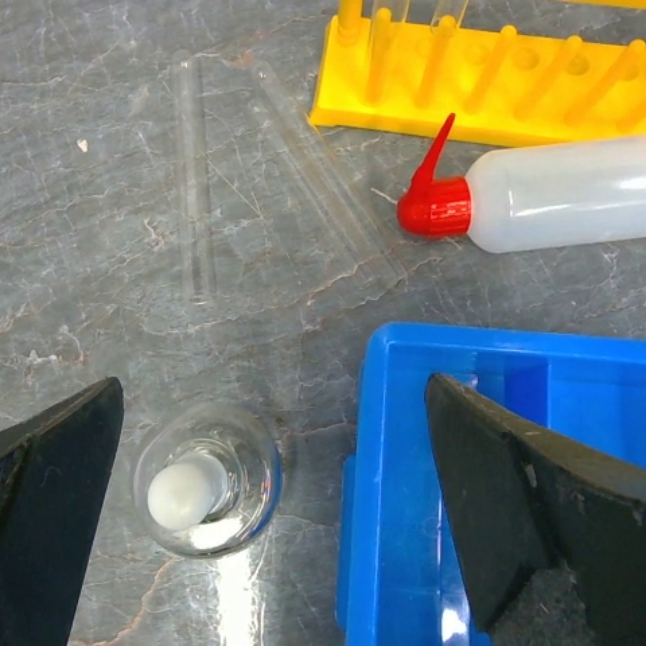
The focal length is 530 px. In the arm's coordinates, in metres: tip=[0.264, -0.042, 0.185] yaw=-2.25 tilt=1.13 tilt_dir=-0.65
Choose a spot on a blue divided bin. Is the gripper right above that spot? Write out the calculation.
Blue divided bin: pixel (619, 396)
Where the gripper would land: (293, 426)
Error right in the picture ≈ 0.191 m
Error up in the picture ≈ 0.015 m
Picture right, in the arm's axes = (cos(yaw), sin(yaw)) = (cos(-2.25), sin(-2.25)) = (-0.628, -0.778)
Picture up, in the arm's axes = (-sin(yaw), cos(yaw)) = (0.778, -0.628)
Move = error right × picture right + error up × picture up = 0.191 × (-0.628, -0.778) + 0.015 × (0.778, -0.628) = (-0.108, -0.158) m
Goal = tip + move = (0.264, -0.042) + (-0.108, -0.158) = (0.156, -0.200) m
Distance to move = √((-0.108)² + (-0.158)²) = 0.191 m
Lined up (within 0.02 m)? 0.191 ≥ 0.02, so no
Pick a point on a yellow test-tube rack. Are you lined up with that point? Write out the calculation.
Yellow test-tube rack: pixel (518, 90)
Where the gripper would land: (293, 426)
Error right in the picture ≈ 0.150 m
Error up in the picture ≈ 0.212 m
Picture right, in the arm's axes = (cos(yaw), sin(yaw)) = (cos(-2.25), sin(-2.25)) = (-0.628, -0.778)
Picture up, in the arm's axes = (-sin(yaw), cos(yaw)) = (0.778, -0.628)
Move = error right × picture right + error up × picture up = 0.150 × (-0.628, -0.778) + 0.212 × (0.778, -0.628) = (0.071, -0.250) m
Goal = tip + move = (0.264, -0.042) + (0.071, -0.250) = (0.335, -0.292) m
Distance to move = √(0.071² + (-0.250)²) = 0.260 m
Lined up (within 0.02 m)? 0.260 ≥ 0.02, so no
